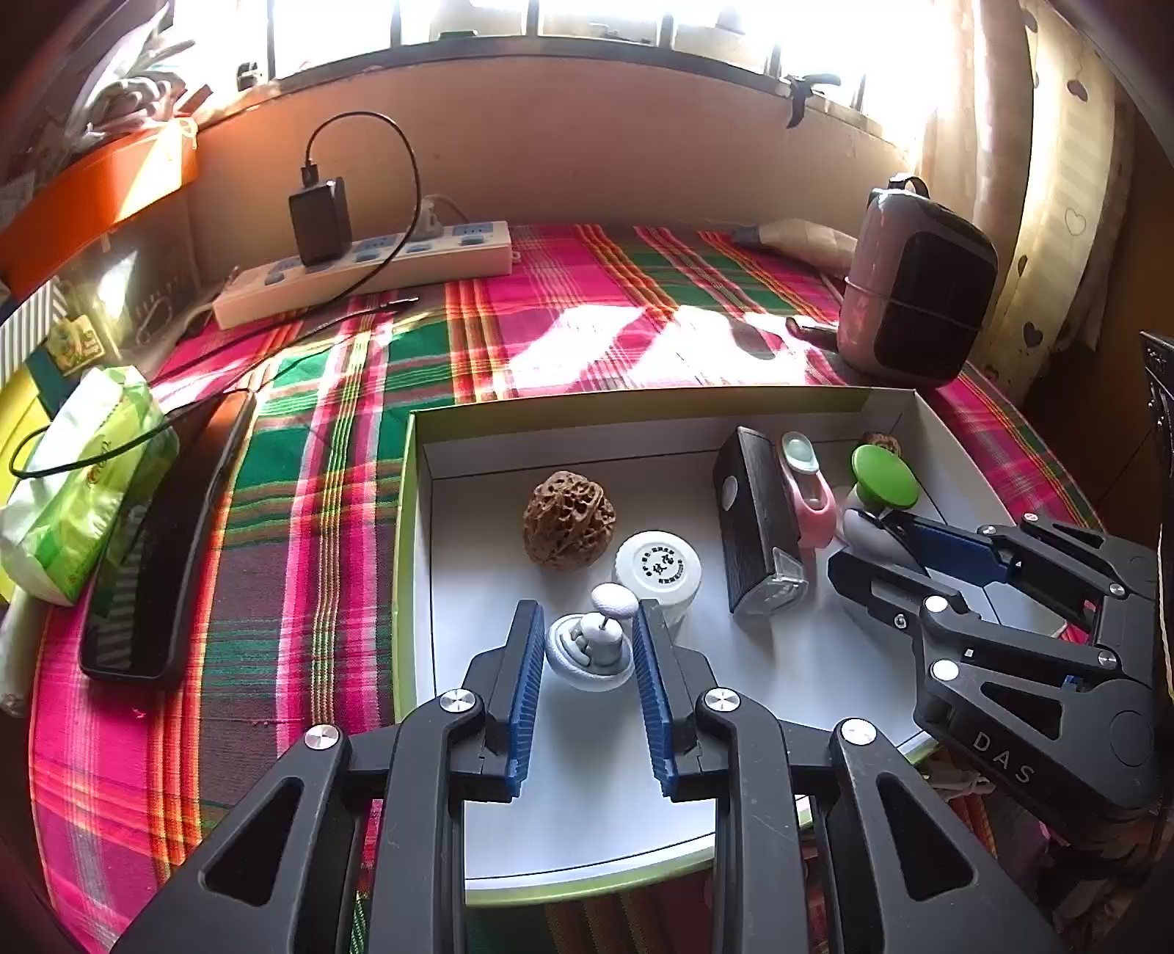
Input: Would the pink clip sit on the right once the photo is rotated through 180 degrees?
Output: No.
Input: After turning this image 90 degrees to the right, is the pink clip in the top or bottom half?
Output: Bottom.
